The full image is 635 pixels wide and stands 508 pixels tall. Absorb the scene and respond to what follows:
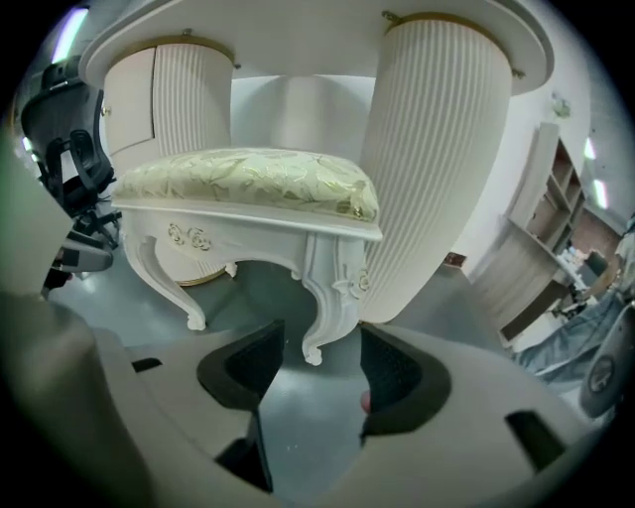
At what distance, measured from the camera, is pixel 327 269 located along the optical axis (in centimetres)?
12.2

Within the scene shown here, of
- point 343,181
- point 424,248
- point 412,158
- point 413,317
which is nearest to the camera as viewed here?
point 343,181

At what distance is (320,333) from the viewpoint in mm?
174

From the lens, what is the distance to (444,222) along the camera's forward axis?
21.7 cm

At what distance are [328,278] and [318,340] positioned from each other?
0.116 meters

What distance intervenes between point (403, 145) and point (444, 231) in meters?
0.170

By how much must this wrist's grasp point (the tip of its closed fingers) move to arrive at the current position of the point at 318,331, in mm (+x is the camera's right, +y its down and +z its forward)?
(8, 47, 67)

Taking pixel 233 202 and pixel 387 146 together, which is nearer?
pixel 233 202

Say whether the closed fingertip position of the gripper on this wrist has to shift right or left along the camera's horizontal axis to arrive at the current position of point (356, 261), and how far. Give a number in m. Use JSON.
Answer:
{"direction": "right", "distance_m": 0.038}

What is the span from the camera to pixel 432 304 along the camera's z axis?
51.7 centimetres

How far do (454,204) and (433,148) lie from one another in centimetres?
10.1

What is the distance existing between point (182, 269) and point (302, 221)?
0.525m

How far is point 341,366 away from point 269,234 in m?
0.400

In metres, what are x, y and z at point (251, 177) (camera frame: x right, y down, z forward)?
(-0.045, -0.051, 0.091)

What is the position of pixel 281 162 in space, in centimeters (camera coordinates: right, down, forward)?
(-2.6, -6.2, 9.4)

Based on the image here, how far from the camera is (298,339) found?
382mm

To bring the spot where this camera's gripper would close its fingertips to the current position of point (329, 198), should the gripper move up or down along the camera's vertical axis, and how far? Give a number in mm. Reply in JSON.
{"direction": "up", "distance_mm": 87}

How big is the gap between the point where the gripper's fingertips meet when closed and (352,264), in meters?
0.057

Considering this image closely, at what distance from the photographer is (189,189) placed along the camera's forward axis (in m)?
0.094

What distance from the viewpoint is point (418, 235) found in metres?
0.244

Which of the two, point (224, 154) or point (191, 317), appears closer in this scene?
point (224, 154)

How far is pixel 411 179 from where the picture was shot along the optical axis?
20.1 centimetres

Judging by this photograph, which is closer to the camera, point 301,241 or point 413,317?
point 301,241

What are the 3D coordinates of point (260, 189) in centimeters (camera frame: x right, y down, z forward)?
(-3.9, -4.2, 9.3)

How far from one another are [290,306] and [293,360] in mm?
160

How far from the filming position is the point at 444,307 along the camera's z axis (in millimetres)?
511

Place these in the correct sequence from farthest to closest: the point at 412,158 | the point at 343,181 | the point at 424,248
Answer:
the point at 424,248 > the point at 412,158 > the point at 343,181
